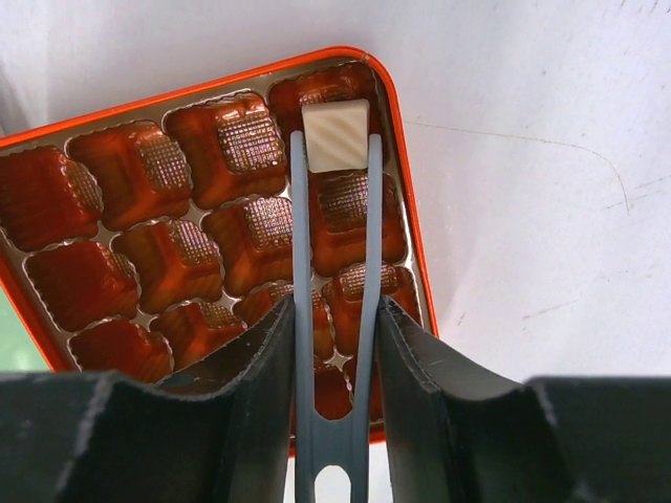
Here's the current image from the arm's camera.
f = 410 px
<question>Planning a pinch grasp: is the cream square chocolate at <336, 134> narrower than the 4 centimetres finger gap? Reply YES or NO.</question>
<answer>YES</answer>
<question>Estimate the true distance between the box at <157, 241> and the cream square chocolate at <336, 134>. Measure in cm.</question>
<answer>10.1</answer>
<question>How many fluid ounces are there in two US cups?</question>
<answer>Two US cups make 16 US fluid ounces.</answer>
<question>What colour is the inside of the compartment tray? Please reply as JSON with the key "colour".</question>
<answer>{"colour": "brown"}</answer>
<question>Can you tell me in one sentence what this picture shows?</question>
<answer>A gripper with two long grey prongs is holding a small cream-coloured block over a brown tray of square compartments with an orange rim, on a white surface.</answer>
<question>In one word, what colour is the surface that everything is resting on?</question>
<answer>White</answer>
